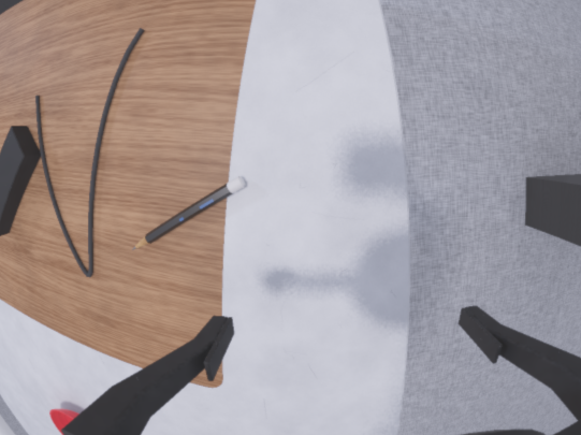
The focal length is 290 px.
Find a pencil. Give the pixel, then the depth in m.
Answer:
(192, 211), 0.191 m

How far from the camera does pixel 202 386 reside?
0.764 feet

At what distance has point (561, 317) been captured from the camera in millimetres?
927

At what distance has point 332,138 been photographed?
0.182 meters

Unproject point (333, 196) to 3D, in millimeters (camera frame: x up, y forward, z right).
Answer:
(14, 189, 29)

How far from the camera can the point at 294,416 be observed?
23.2 centimetres

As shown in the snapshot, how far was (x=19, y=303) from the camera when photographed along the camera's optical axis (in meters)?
0.246

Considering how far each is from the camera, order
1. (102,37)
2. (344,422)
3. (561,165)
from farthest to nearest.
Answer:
(561,165)
(344,422)
(102,37)

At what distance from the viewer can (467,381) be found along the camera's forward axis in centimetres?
102.6

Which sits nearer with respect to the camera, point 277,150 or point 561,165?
point 277,150

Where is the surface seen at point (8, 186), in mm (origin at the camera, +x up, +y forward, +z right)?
(32, 187, -283)

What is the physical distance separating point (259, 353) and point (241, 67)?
220mm

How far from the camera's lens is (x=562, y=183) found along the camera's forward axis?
0.630m

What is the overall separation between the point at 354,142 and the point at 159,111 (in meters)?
0.143

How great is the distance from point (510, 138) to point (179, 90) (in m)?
1.115

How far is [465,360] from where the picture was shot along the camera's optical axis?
1003mm

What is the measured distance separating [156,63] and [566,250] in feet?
5.064

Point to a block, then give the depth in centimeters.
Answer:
(10, 178), 18.5 centimeters
